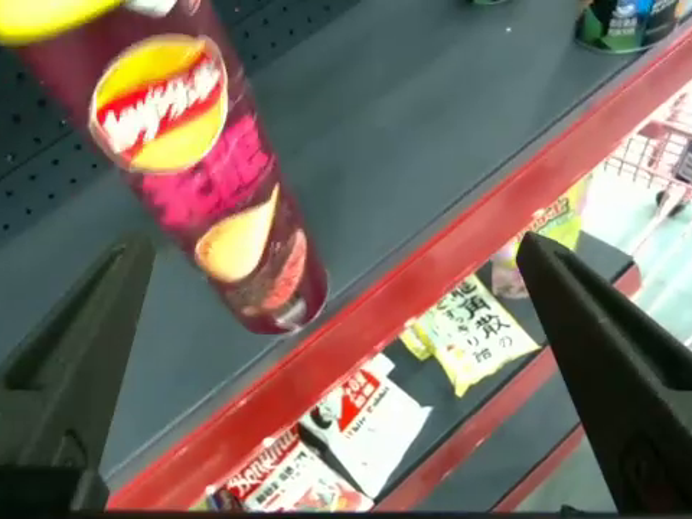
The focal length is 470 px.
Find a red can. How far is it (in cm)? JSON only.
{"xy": [133, 59], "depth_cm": 14.9}
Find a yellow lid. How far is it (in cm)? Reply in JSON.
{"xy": [20, 22], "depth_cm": 13.6}
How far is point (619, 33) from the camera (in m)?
0.34
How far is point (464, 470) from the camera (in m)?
0.93
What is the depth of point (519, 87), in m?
0.35
